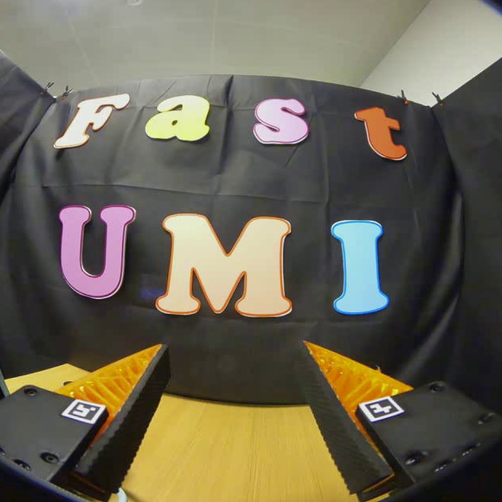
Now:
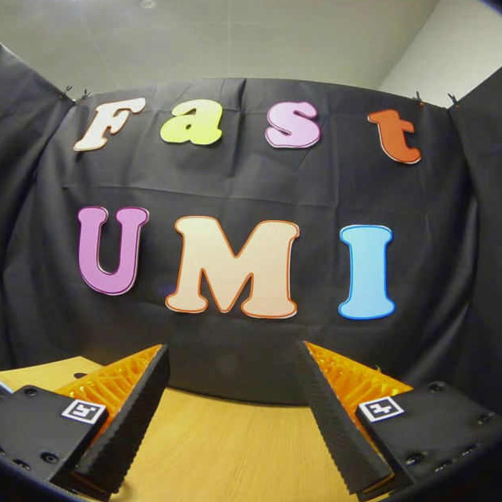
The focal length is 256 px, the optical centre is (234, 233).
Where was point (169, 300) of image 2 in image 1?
[159, 302]
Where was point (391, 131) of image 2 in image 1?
[377, 128]
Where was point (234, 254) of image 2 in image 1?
[226, 252]
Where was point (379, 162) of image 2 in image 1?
[366, 159]
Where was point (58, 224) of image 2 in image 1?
[39, 225]
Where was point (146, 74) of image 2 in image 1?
[129, 70]
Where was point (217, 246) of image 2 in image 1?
[207, 245]
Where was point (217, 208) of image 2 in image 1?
[206, 205]
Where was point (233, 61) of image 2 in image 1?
[219, 58]
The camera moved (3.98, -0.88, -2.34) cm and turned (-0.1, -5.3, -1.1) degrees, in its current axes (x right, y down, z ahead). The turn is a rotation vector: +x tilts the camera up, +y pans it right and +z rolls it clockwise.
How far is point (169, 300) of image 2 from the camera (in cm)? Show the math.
Match in image 1: (159, 302)
Lens distortion: too large to triangulate
Depth by eye ≈ 69.5 cm
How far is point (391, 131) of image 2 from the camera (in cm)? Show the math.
Match in image 1: (377, 128)
Lens distortion: too large to triangulate
Depth by eye ≈ 78.1 cm
